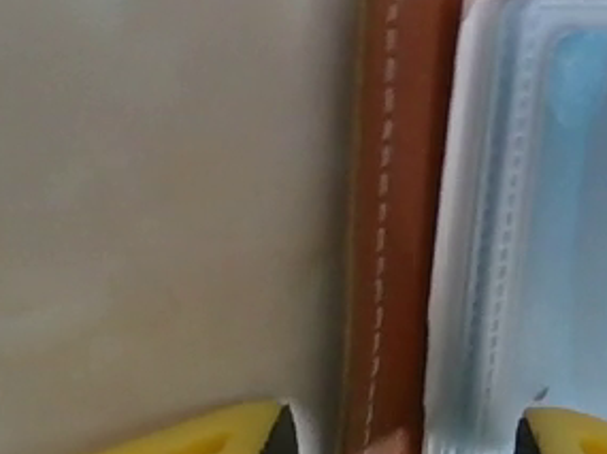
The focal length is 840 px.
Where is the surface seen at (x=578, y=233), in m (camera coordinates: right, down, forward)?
(0.032, 0.001, 0.095)

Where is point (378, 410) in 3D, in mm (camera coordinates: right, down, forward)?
(9, 20, 95)

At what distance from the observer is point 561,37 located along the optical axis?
84mm

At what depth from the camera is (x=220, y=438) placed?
0.085 meters

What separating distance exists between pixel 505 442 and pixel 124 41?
2.50 inches

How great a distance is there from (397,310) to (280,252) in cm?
1.4

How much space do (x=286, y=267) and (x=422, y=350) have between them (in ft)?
0.060

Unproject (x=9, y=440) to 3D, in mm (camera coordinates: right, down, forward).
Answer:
(-27, 20, 84)

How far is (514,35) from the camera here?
82 mm

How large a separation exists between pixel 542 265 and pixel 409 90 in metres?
0.027

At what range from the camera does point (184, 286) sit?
0.087 meters

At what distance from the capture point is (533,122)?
8.7 centimetres

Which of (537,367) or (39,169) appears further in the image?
(537,367)

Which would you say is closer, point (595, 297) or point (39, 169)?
point (39, 169)

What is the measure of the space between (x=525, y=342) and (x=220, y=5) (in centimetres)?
5.1

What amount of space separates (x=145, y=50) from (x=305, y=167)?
21mm

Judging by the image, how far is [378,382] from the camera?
0.309 feet

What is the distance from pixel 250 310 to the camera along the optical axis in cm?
9.2

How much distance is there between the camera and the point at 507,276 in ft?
0.305

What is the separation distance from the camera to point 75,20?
0.242 ft
